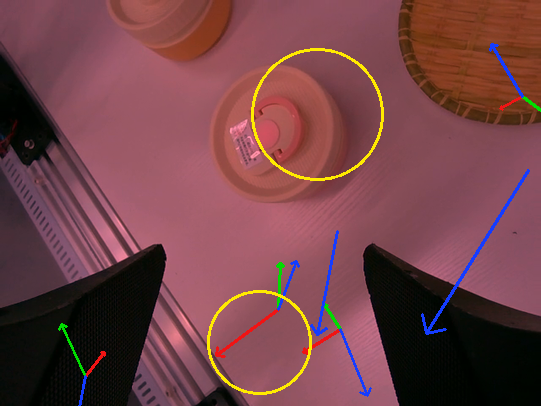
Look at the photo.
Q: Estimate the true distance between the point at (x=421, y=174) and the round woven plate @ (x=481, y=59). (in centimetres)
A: Roughly 10.3cm
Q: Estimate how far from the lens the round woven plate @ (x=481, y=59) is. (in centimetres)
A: Roughly 26.8cm
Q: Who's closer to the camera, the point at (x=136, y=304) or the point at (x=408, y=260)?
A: The point at (x=136, y=304)
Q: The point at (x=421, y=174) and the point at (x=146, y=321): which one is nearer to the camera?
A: The point at (x=146, y=321)
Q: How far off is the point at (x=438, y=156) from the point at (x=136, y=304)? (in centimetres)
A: Roughly 27.2cm
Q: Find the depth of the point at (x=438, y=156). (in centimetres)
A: Roughly 29.0cm
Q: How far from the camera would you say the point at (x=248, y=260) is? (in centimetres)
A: Roughly 36.0cm
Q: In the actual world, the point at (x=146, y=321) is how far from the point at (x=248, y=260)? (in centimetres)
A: Roughly 23.3cm
